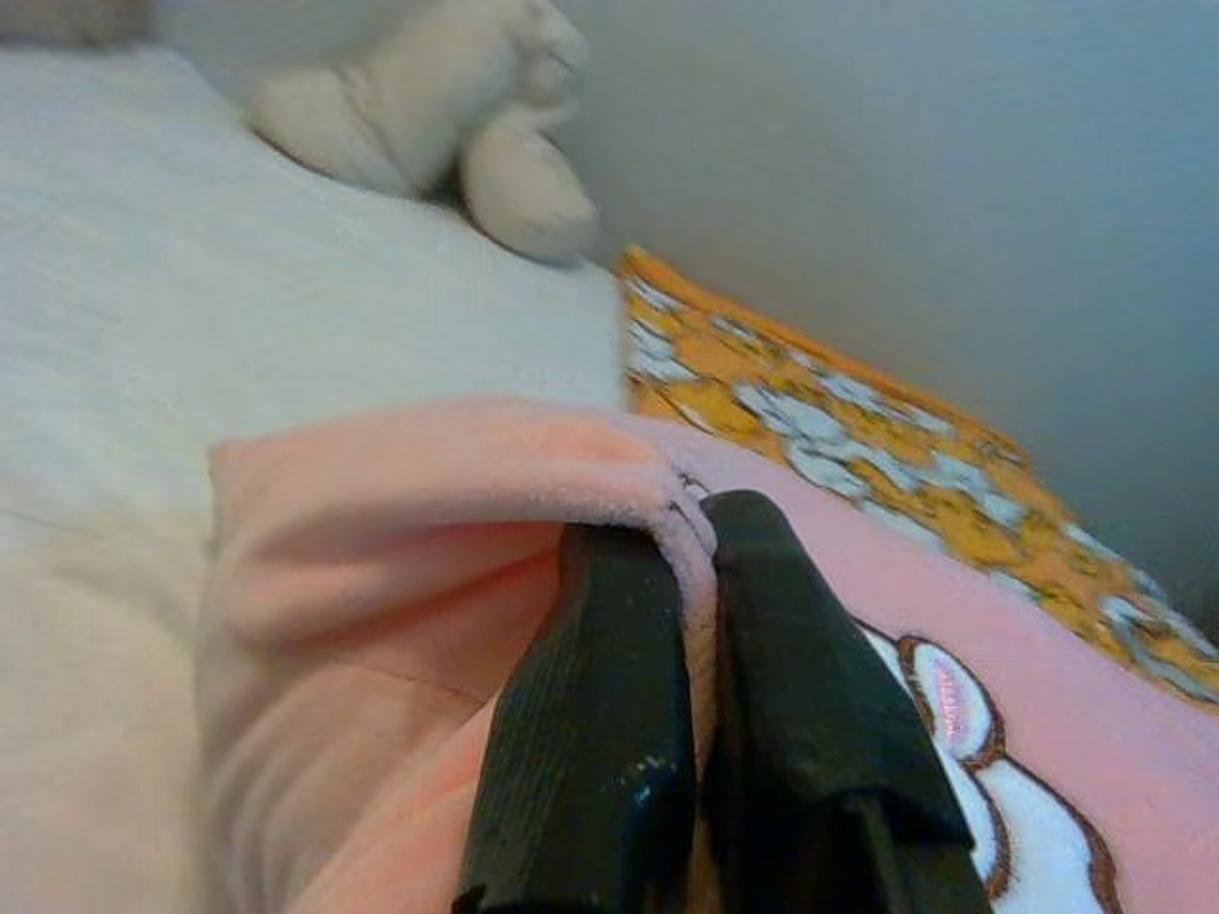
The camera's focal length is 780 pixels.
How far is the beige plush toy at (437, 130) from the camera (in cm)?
96.9
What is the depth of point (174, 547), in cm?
36.9
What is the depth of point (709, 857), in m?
0.068
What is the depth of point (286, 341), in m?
0.585
